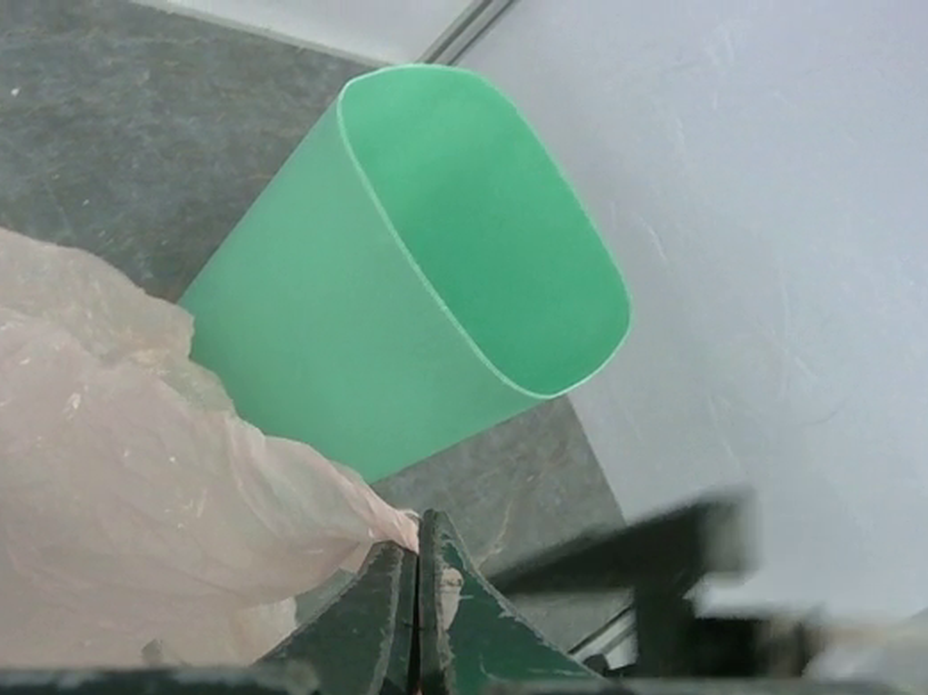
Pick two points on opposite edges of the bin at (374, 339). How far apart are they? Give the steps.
True size ≈ 18.6 cm
Edge pixels: (297, 148), (493, 425)
Size in pixels = sqrt((493 - 297)^2 + (425 - 148)^2) = 339 px
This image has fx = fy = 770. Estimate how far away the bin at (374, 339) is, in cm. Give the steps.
Depth = focal length * true size / size in pixels = 770 * 18.6 / 339 = 42.2 cm
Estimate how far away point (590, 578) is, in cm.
22.3
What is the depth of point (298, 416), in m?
0.463
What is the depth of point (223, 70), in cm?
73.9
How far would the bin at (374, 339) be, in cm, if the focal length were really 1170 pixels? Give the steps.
Depth = focal length * true size / size in pixels = 1170 * 18.6 / 339 = 64.2 cm
